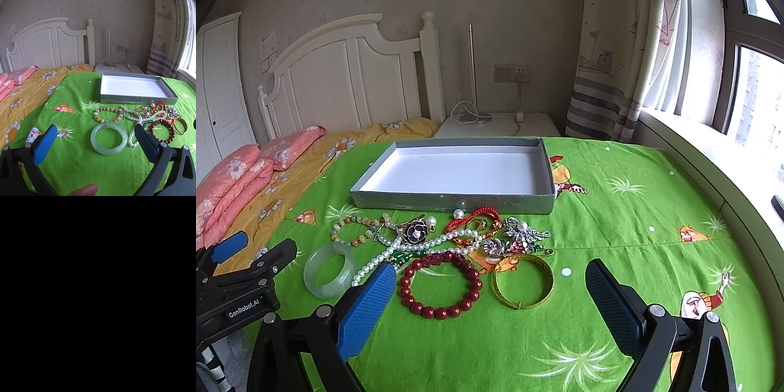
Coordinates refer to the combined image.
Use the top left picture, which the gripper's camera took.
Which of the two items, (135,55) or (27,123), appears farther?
(135,55)

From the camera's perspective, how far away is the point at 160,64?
0.717m

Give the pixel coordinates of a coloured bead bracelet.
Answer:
[108, 114]

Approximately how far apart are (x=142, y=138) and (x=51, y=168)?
0.180 metres

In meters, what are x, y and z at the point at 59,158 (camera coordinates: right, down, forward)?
(-0.080, 0.126, 0.152)

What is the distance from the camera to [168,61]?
0.650 m

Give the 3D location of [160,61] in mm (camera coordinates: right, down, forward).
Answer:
(606, -353, 707)

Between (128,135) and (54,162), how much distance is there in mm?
175

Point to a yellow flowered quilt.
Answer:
(13, 102)

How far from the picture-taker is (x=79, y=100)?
29.5cm

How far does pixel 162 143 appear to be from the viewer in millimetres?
63

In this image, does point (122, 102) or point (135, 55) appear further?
point (135, 55)

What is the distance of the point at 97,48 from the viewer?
1.000 metres

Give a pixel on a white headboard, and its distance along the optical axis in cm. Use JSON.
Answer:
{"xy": [47, 48], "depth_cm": 94.8}

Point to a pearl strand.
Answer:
(135,118)

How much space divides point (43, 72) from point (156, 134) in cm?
122.7

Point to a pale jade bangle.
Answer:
[109, 138]

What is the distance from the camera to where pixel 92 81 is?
1.321 feet

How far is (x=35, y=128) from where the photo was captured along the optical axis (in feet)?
0.683

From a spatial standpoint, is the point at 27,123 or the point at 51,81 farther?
the point at 51,81

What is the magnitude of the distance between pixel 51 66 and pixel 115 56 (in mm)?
861

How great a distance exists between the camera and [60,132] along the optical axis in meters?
0.205

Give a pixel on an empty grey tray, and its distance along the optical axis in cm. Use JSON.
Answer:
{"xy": [138, 101], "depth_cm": 27.2}
